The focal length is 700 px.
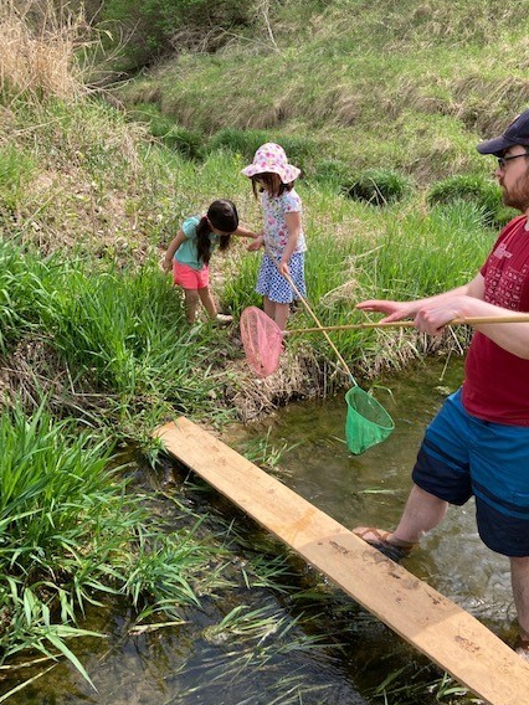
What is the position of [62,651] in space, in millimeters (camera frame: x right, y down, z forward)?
(-682, 1010, 2347)

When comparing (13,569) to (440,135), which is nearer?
(13,569)

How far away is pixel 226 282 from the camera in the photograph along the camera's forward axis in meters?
5.07

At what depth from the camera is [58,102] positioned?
6.03 meters

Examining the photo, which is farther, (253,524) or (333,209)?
(333,209)

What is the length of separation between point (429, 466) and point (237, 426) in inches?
67.7

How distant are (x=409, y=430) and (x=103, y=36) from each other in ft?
65.5

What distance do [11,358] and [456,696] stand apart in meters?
2.74

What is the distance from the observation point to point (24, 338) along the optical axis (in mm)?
3863

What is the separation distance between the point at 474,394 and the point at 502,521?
1.44ft

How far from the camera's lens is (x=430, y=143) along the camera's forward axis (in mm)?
10206

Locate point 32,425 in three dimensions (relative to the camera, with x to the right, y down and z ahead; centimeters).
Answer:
(-94, 30, 284)

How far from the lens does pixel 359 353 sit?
4808 millimetres

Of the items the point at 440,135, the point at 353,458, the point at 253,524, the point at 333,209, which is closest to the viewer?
the point at 253,524

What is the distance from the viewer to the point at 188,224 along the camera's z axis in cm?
439

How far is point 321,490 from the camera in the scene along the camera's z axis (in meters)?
3.65

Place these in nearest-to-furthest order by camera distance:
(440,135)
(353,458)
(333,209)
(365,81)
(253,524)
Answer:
1. (253,524)
2. (353,458)
3. (333,209)
4. (440,135)
5. (365,81)

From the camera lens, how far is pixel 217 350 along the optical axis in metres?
4.46

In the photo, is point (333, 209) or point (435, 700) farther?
point (333, 209)

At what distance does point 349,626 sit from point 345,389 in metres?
2.19

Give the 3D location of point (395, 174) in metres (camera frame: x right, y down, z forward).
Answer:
(1.68, -2.28, 8.99)

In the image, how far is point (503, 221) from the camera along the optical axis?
25.5 ft

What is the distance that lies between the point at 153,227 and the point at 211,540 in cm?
297
